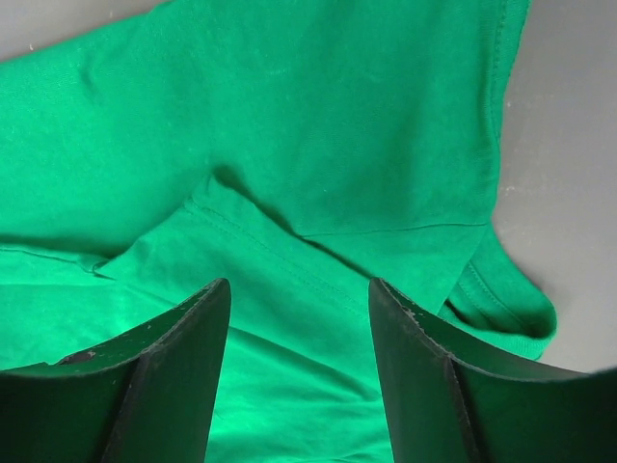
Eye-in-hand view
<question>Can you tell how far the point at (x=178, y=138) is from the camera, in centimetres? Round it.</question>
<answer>18cm</answer>
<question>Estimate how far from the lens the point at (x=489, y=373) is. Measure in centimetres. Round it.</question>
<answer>6cm</answer>
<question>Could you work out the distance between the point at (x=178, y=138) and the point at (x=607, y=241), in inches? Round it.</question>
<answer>8in</answer>
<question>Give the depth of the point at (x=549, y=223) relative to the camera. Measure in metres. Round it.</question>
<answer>0.17m</answer>
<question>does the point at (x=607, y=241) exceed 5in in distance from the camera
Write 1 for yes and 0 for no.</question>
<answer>1</answer>
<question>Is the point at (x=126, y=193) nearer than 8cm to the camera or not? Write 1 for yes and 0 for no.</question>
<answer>0</answer>
